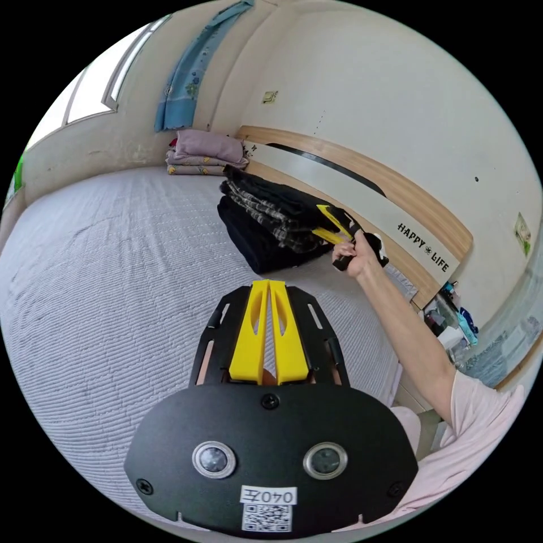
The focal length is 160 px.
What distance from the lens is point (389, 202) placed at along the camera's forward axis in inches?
32.17

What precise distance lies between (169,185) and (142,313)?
44.11 inches

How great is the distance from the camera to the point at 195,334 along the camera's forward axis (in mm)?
364

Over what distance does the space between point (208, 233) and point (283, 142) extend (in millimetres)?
1281

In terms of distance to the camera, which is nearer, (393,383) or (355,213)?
(393,383)

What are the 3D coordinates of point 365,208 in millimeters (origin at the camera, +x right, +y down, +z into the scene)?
(639, -476, 937)

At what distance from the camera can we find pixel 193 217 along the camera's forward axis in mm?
739

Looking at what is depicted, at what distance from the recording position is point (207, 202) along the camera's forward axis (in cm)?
91.0

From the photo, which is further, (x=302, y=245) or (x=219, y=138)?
(x=219, y=138)

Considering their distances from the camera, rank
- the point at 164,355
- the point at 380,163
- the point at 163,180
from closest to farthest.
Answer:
the point at 164,355
the point at 380,163
the point at 163,180

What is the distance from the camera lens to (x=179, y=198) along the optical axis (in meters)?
0.846

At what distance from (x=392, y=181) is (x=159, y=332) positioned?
1405 millimetres

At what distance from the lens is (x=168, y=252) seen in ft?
1.718

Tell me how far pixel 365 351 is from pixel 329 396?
0.574 metres

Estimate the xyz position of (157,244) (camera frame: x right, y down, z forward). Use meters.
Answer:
(-0.459, -0.133, 0.531)

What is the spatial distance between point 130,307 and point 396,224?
4.504 ft

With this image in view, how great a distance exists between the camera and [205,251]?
23.37 inches

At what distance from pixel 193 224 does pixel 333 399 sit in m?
0.822

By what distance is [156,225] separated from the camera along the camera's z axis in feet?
1.976

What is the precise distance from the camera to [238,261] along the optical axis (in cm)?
61.4

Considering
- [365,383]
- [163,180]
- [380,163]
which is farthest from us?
[163,180]

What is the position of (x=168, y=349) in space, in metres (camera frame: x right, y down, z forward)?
(-0.250, 0.173, 0.310)

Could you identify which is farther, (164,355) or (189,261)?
(189,261)
